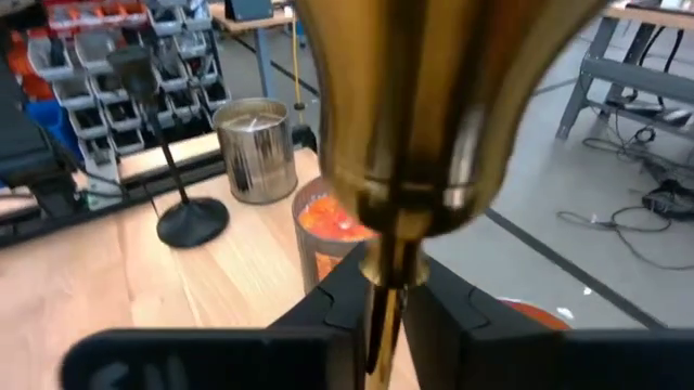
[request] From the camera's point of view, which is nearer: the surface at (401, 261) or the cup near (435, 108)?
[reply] the cup near (435, 108)
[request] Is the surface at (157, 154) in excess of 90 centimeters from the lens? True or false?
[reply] false
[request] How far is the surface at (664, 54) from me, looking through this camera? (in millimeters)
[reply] about 2542 millimeters
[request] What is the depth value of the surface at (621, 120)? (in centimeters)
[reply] about 260.3 centimeters
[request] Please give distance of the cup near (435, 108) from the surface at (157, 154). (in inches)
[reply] about 31.0 inches
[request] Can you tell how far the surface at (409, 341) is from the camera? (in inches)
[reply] about 3.6 inches
